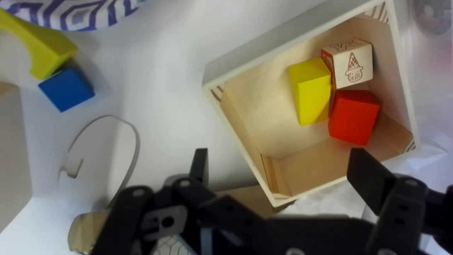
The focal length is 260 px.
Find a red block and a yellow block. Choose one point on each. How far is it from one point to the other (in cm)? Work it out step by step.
Red block: at (354, 116), depth: about 22.7 cm
Yellow block: at (313, 94), depth: about 23.0 cm
Difference across the image: about 4.0 cm
Depth difference = 23.0 - 22.7 = 0.3 cm
Total distance = sqrt(difference across the image^2 + depth difference^2) = sqrt(4.0^2 + 0.3^2) = 4.0 cm
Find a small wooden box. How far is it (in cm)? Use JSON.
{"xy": [276, 41], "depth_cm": 18.4}
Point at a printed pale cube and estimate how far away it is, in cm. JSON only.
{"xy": [353, 65], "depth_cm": 20.7}
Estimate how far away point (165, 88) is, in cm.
24.4
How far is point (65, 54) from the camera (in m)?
0.20
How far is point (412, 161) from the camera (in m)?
0.24
